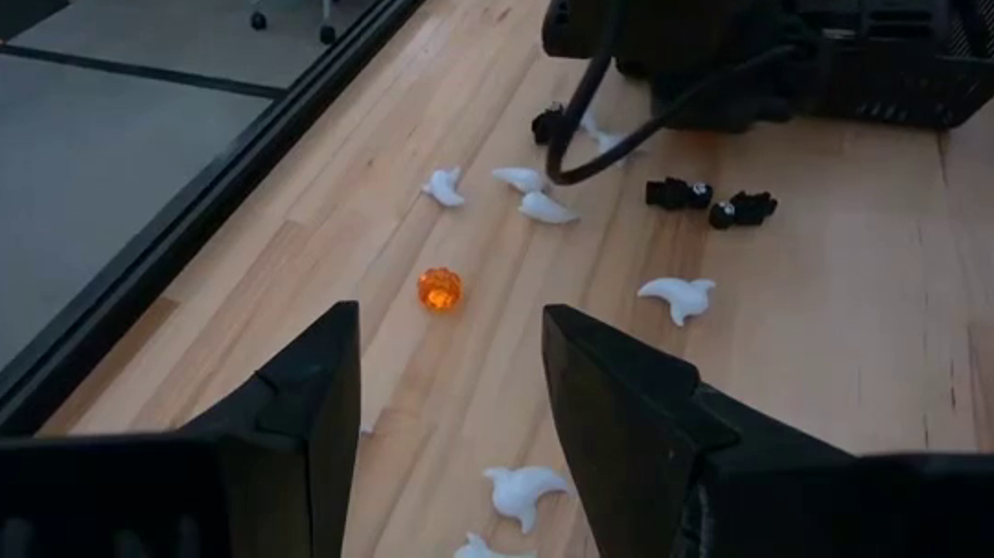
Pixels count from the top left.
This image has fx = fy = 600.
Prompt: Suppose you tipped the photo onto its side so its top edge faced right. Which of the white ghost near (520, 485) or the orange ball would sit nearer the right edge?
A: the white ghost B: the orange ball
Response: B

Prompt: If the robot must leave behind whichever item appears nearer the top of the photo, which of the white ghost or the orange ball does it take?
A: the white ghost B: the orange ball
Response: A

